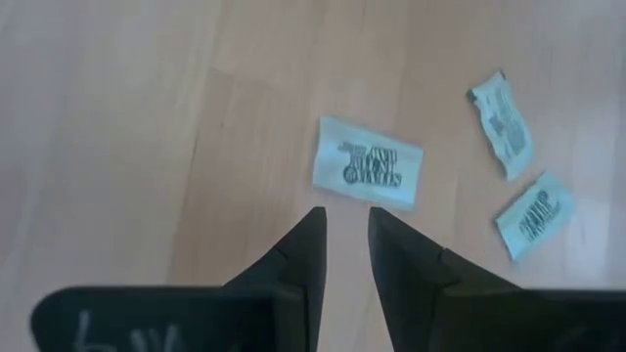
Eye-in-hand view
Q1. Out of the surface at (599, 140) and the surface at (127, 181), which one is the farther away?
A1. the surface at (599, 140)

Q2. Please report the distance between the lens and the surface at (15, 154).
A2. 10.3 centimetres

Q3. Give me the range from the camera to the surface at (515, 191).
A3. 18.7 centimetres

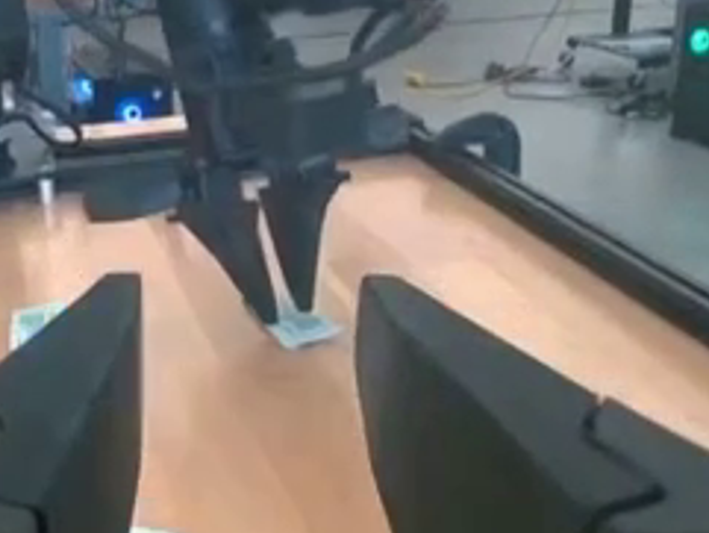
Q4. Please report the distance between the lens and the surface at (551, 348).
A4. 52.5 centimetres

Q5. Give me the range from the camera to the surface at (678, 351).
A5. 52.5 centimetres

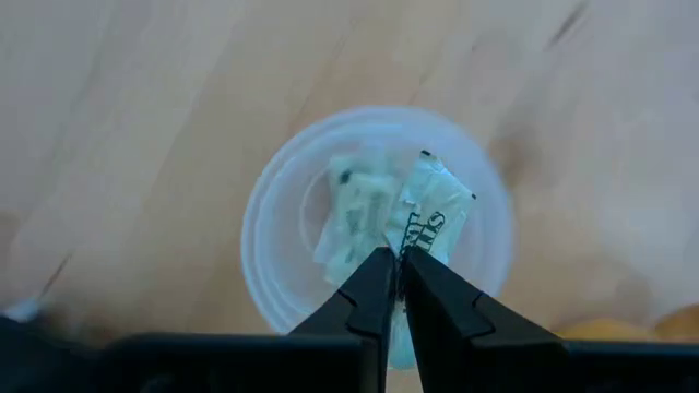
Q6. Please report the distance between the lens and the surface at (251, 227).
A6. 17.0 centimetres

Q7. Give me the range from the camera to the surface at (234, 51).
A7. 16.0 centimetres

